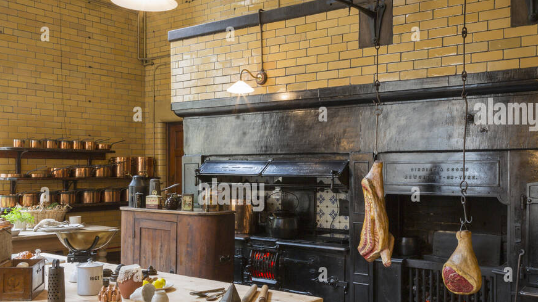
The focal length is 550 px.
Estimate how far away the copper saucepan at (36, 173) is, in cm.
810.2
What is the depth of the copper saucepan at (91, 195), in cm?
866.0
